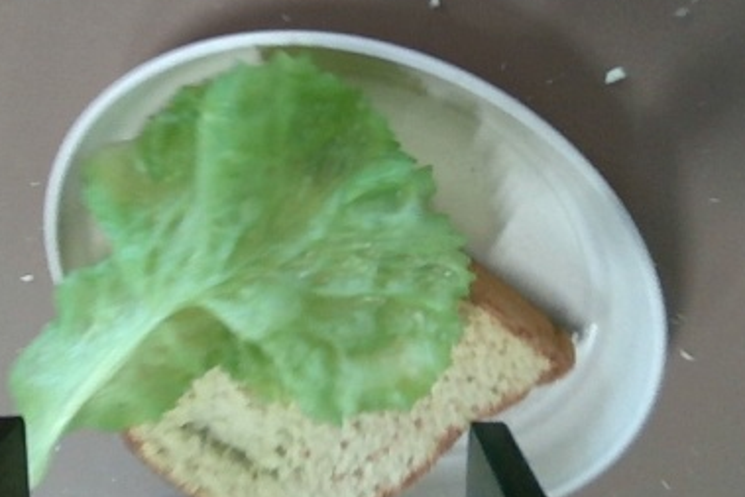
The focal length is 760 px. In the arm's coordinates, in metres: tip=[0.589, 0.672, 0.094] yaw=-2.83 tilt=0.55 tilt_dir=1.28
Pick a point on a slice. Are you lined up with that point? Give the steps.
Slice: pixel (286, 474)
Spot straight below the gripper: (297, 349)
Gap right in the image ≈ -0.016 m
Gap up in the image ≈ -0.095 m
Image right, in the arm's axes = (cos(yaw), sin(yaw)) = (cos(-2.83), sin(-2.83)) = (-0.952, -0.307)
Image up, in the arm's axes = (-sin(yaw), cos(yaw)) = (0.307, -0.952)
Move = gap right × image right + gap up × image up = -0.016 × (-0.952, -0.307) + (-0.095) × (0.307, -0.952) = (-0.014, 0.095) m
Goal = tip + move = (0.589, 0.672) + (-0.014, 0.095) = (0.575, 0.767) m
Distance to move = √((-0.014)² + 0.095²) = 0.096 m
Lined up (within 0.02 m)? 0.096 ≥ 0.02, so no
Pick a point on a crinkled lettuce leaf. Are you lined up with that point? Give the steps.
Crinkled lettuce leaf: pixel (286, 256)
Spot straight below the gripper: (297, 349)
Gap right in the image ≈ -0.004 m
Gap up in the image ≈ 0.024 m
Image right, in the arm's axes = (cos(yaw), sin(yaw)) = (cos(-2.83), sin(-2.83)) = (-0.952, -0.307)
Image up, in the arm's axes = (-sin(yaw), cos(yaw)) = (0.307, -0.952)
Move = gap right × image right + gap up × image up = -0.004 × (-0.952, -0.307) + 0.024 × (0.307, -0.952) = (0.011, -0.022) m
Goal = tip + move = (0.589, 0.672) + (0.011, -0.022) = (0.600, 0.650) m
Distance to move = √(0.011² + (-0.022)²) = 0.025 m
Lined up (within 0.02 m)? 0.025 ≥ 0.02, so no
